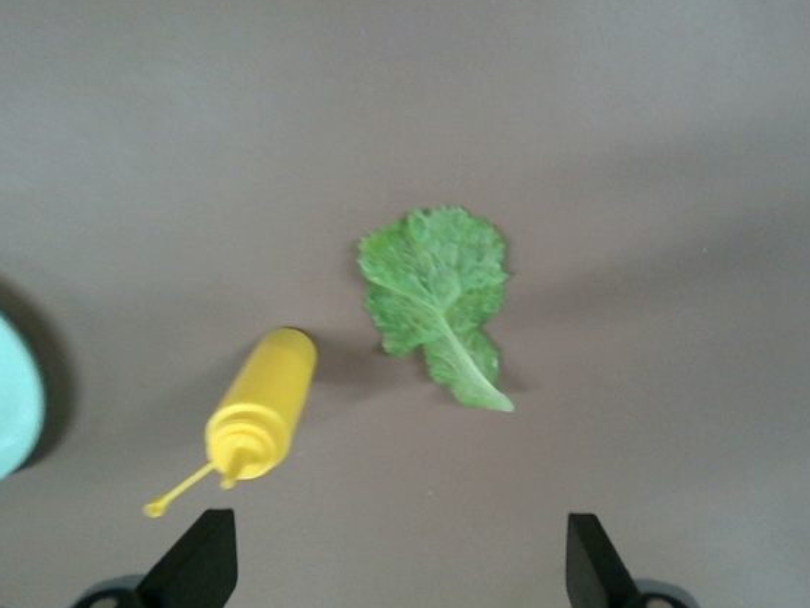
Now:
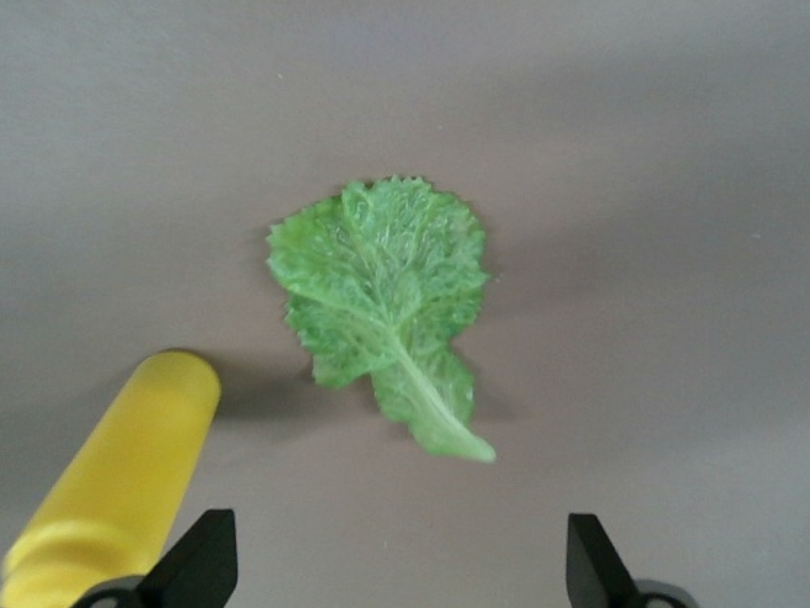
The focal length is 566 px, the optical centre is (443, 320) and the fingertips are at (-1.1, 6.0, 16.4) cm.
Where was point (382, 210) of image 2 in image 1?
[435, 229]
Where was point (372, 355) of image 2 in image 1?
[425, 330]
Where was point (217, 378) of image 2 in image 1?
[315, 349]
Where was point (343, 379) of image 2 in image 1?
[404, 349]
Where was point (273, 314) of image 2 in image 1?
[356, 302]
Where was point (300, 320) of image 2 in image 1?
[375, 307]
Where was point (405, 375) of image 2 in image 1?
[449, 345]
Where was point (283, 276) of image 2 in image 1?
[367, 271]
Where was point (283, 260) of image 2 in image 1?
[367, 260]
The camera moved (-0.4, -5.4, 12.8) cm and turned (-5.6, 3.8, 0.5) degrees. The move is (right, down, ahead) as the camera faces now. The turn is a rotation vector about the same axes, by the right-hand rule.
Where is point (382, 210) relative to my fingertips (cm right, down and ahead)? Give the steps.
In image 1: (435, 229)
Lens distortion: small
Corrected for the turn = (435, 229) rotated by (5.6, -3.8, -0.5) degrees = (396, 171)
Disparity in y = 171 - 210 = -39 px
Pixels from centre = 171 - 320 = -149 px
Depth = (focal length × move down - pixels from centre × move ahead) / disparity = (566 × (-5.4) - (-149) × 12.8) / (-39) = (-3056.4 - (-1907.2)) / (-39) = -1149.2 / (-39) = 29.5 cm
Right of the camera = (x - centre x) × depth / focal length = (382 - 443) × 29.5 / 566 = -3.2 cm
Down from the camera = (y - centre y) × depth / focal length = (210 - 320) × 29.5 / 566 = -5.7 cm
From the fingertips = (right, down, depth) - fingertips = (-3.2, -5.7, 29.5) - (-1.1, 6.0, 16.4) = (-2.1, -11.7, 13.1) cm
Would closing now pinch that exact spot? no
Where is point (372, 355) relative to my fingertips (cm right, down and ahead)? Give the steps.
In image 1: (425, 330)
Lens distortion: small
Corrected for the turn = (425, 330) rotated by (5.6, -3.8, -0.5) degrees = (387, 275)
Disparity in y = 275 - 355 = -80 px
Pixels from centre = 275 - 320 = -45 px
Depth = (focal length × move down - pixels from centre × move ahead) / disparity = (566 × (-5.4) - (-45) × 12.8) / (-80) = (-3056.4 - (-576)) / (-80) = -2480.4 / (-80) = 31.0 cm
Right of the camera = (x - centre x) × depth / focal length = (372 - 443) × 31.0 / 566 = -3.9 cm
Down from the camera = (y - centre y) × depth / focal length = (355 - 320) × 31.0 / 566 = 1.9 cm
From the fingertips = (right, down, depth) - fingertips = (-3.9, 1.9, 31.0) - (-1.1, 6.0, 16.4) = (-2.8, -4.1, 14.6) cm
Would closing now pinch that exact spot? no
